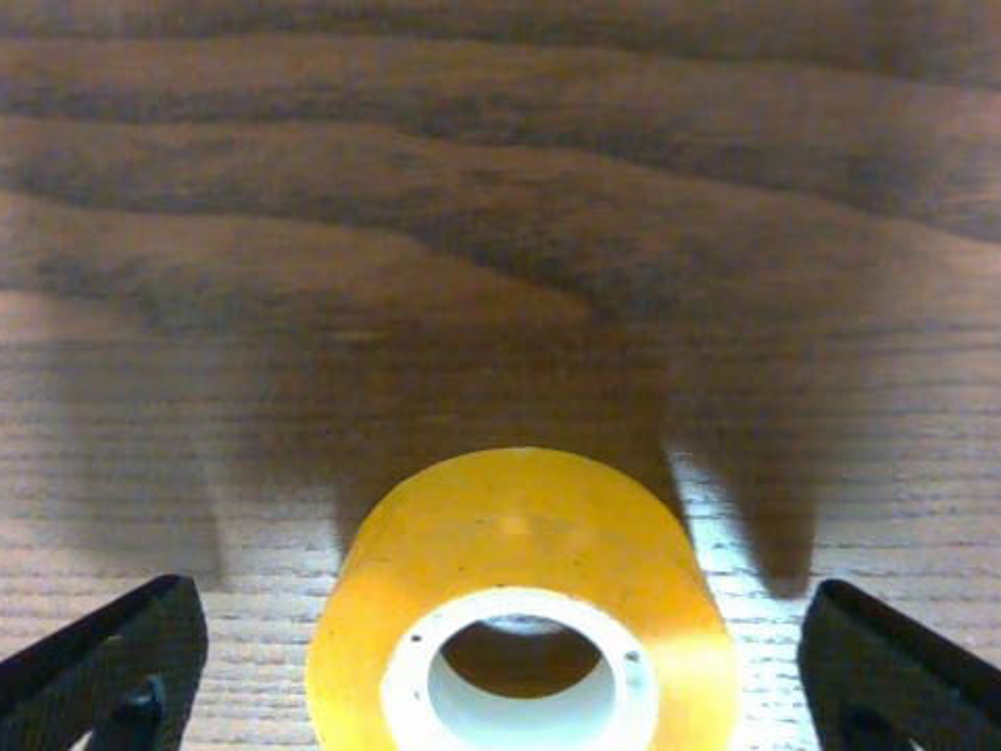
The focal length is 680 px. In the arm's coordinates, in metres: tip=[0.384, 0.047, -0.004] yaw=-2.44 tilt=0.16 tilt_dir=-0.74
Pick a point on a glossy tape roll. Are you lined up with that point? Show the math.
Glossy tape roll: pixel (518, 533)
Where the gripper would land: (491, 583)
Error right in the image ≈ 0.003 m
Error up in the image ≈ 0.018 m
Image right, in the arm's axes = (cos(yaw), sin(yaw)) = (cos(-2.44), sin(-2.44)) = (-0.764, -0.645)
Image up, in the arm's axes = (-sin(yaw), cos(yaw)) = (0.645, -0.764)
Move = error right × image right + error up × image up = 0.003 × (-0.764, -0.645) + 0.018 × (0.645, -0.764) = (0.009, -0.016) m
New position = tip + move = (0.384, 0.047) + (0.009, -0.016) = (0.393, 0.031) m
Distance to move = √(0.009² + (-0.016)²) = 0.018 m
Lined up (within 0.02 m)? 0.018 < 0.02, so yes
